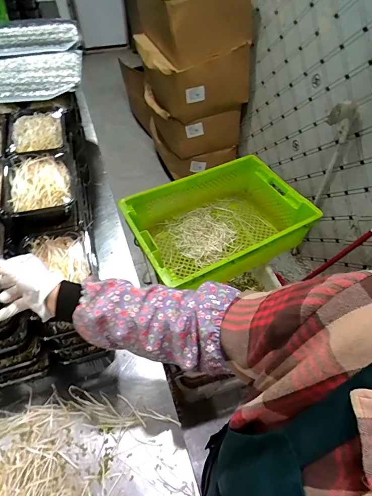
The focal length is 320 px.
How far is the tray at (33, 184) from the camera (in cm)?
64.4
